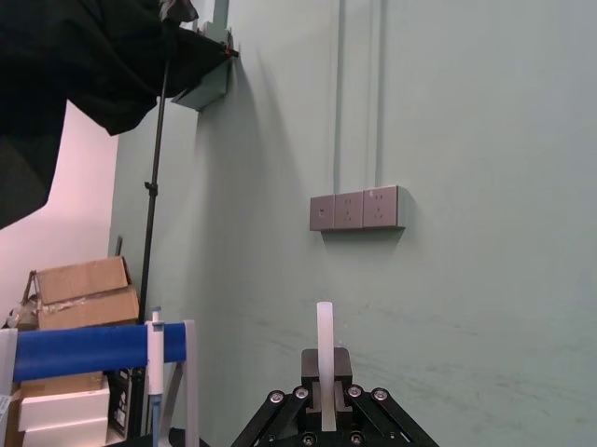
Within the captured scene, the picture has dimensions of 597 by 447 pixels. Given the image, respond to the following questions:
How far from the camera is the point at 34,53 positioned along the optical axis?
98.5 centimetres

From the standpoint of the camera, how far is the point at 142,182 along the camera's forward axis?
2.072m

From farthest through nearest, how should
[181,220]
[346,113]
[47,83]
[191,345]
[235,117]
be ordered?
[181,220] → [235,117] → [47,83] → [346,113] → [191,345]

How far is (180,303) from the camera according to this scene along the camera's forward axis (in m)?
1.549

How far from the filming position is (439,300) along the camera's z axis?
706 millimetres

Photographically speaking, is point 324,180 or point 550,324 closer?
point 550,324

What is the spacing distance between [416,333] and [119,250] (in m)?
2.030

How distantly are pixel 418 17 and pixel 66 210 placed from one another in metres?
2.303

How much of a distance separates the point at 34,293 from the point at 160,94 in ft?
3.725

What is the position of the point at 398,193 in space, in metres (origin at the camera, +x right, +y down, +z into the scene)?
(0.200, -0.075, 0.760)

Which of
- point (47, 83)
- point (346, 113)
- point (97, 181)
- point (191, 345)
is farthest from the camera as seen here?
point (97, 181)

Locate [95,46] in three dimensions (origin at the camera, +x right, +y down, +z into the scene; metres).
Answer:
(-0.576, -0.513, 1.015)

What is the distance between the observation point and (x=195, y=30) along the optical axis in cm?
137.1

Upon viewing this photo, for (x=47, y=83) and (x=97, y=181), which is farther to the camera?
(x=97, y=181)

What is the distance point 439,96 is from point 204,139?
3.375 ft

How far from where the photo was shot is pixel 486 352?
63.4cm

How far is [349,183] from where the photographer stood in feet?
2.959

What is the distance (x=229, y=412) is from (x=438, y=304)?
84.1 cm

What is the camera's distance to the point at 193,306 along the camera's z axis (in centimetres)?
146.0

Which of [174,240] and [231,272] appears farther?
[174,240]

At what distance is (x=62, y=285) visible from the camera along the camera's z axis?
158.9 centimetres

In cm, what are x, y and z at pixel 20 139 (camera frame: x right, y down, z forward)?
(-84.0, -26.9, 108.4)

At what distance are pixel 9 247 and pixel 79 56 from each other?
1630 mm
